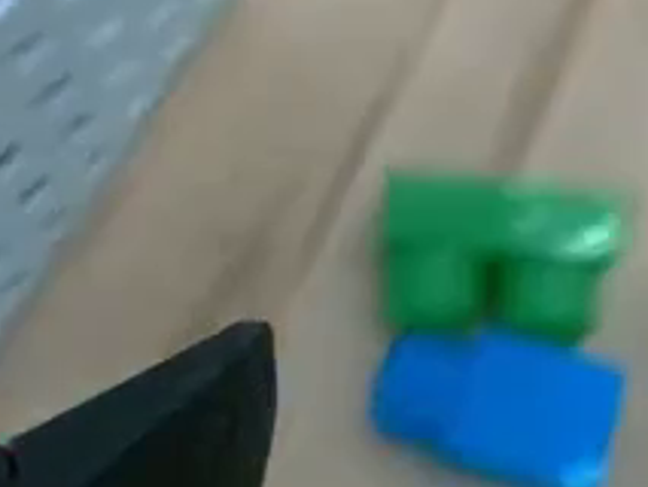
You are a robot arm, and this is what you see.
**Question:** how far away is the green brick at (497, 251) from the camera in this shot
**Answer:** Roughly 249 millimetres

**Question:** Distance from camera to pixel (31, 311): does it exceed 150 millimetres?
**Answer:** Yes

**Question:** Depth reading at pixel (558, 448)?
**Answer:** Roughly 233 millimetres

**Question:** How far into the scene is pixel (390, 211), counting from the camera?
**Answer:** Roughly 252 millimetres

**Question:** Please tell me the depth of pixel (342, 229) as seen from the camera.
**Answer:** Roughly 284 millimetres

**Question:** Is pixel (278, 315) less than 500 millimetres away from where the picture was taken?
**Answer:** Yes

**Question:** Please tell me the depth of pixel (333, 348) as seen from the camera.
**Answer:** Roughly 275 millimetres

